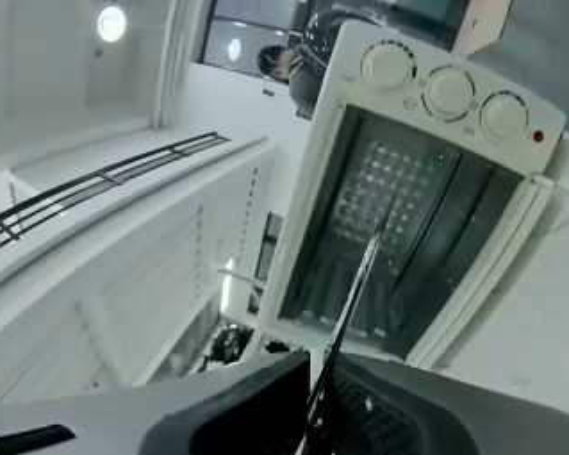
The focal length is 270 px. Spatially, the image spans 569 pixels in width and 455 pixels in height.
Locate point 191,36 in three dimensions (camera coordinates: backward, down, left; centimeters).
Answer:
(-405.8, -329.4, 168.9)

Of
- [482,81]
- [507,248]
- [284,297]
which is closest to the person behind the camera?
[482,81]

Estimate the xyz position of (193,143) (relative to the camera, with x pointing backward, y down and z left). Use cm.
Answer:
(-424.9, -135.8, 150.2)

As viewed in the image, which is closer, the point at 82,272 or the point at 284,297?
the point at 284,297

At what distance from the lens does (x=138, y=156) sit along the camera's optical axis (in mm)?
3365

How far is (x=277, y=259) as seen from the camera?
0.331m

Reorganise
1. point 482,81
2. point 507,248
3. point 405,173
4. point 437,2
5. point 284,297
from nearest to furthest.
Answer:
1. point 482,81
2. point 507,248
3. point 284,297
4. point 405,173
5. point 437,2

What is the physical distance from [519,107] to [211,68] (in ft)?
17.200

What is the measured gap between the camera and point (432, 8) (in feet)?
10.236

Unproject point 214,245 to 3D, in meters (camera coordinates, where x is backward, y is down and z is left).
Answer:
(-4.332, 0.288, 1.125)

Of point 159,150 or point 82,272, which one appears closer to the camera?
point 82,272

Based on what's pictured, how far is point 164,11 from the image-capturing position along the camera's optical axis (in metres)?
3.820

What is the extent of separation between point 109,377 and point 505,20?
5.418 m

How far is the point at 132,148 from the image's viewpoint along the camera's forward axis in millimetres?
3875

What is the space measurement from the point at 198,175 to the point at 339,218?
8.890ft

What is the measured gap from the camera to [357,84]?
0.223 m

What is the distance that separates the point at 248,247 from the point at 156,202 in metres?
3.490

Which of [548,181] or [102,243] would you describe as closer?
[548,181]

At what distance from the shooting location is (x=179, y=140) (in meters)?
4.568

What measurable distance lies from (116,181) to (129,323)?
1552 mm

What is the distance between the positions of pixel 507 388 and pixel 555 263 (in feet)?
0.430

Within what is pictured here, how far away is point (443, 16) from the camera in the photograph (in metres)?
3.126

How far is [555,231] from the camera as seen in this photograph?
0.188 m
